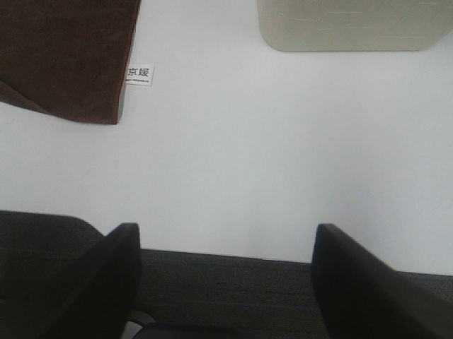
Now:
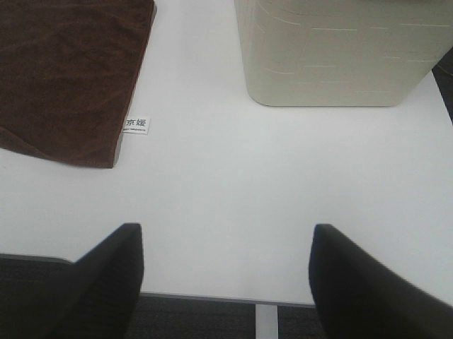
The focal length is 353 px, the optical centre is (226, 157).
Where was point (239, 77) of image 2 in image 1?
[253, 13]
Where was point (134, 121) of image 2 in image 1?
[136, 70]
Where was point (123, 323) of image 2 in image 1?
on the gripper
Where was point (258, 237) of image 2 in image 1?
[265, 200]
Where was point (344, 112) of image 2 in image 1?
[370, 58]
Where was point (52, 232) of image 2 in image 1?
[62, 192]
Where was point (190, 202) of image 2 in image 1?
[196, 162]
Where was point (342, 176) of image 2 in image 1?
[359, 134]
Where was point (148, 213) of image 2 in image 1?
[155, 174]
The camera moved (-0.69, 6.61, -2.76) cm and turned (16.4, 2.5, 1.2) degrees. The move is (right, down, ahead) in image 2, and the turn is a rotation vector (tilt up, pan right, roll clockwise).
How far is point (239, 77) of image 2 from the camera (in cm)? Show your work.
In image 1: (253, 13)
Lens distortion: small
With the camera's turn undone = (253, 13) rotated by (-16.4, -2.5, -1.2) degrees = (234, 121)
Shift in y = 121 − 77 = 44 px
Pixels from centre = 121 − 157 = -36 px
Depth = (focal length × move down − pixels from centre × move ahead) / shift = (353 × 6.61 − (-36) × (-2.76)) / 44 = (2333.33 − 99.36) / 44 = 2233.97 / 44 = 50.8 cm
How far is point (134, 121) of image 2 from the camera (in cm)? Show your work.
In image 1: (136, 70)
Lens distortion: small
With the camera's turn undone = (136, 70) rotated by (-16.4, -2.5, -1.2) degrees = (121, 174)
Shift in y = 174 − 121 = 53 px
Pixels from centre = 174 − 157 = 17 px
Depth = (focal length × move down − pixels from centre × move ahead) / shift = (353 × 6.61 − 17 × (-2.76)) / 53 = (2333.33 − (-46.92)) / 53 = 2380.25 / 53 = 44.9 cm
